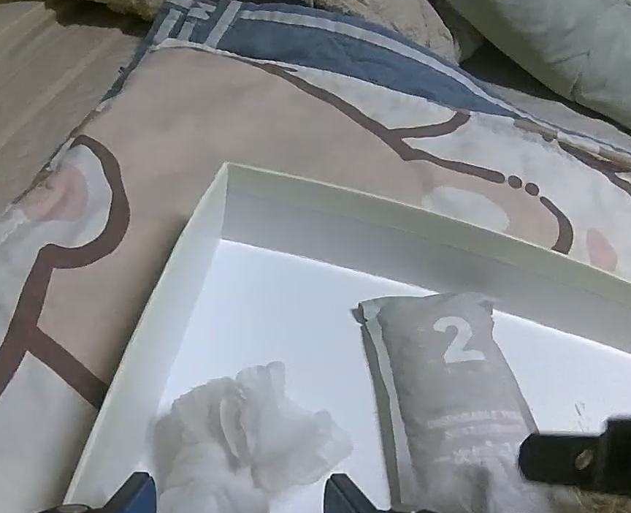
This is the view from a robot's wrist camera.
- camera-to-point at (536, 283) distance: 29.5 centimeters
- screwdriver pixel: Screwdriver not visible
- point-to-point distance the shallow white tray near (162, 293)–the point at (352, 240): 11.9 centimeters
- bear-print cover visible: Y
